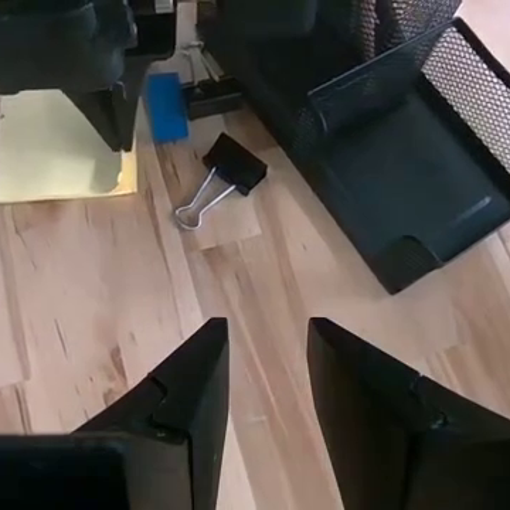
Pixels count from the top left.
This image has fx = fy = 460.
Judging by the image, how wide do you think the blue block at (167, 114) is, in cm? 2.2 centimetres
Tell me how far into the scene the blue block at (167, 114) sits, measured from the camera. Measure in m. 0.267 metres
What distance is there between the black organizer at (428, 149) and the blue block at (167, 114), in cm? 15.5 centimetres
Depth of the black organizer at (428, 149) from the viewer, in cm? 27.2 centimetres
